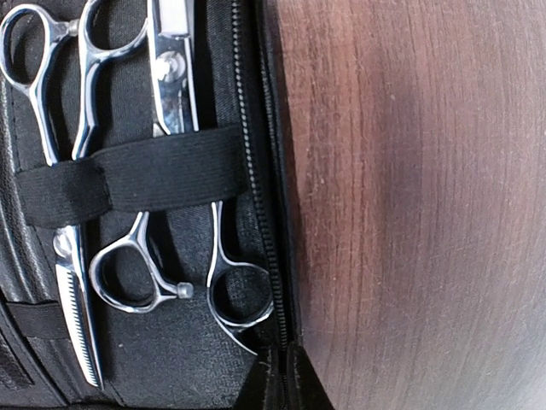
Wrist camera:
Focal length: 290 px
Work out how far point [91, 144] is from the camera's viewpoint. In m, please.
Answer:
0.069 metres.
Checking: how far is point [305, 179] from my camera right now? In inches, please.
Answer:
3.5 inches.
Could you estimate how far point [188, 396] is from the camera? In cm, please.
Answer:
10.3 centimetres.
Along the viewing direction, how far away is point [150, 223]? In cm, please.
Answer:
8.0 centimetres.
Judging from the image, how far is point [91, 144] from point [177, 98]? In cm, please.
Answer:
2.9 centimetres.
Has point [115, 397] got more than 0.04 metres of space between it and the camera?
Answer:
Yes.
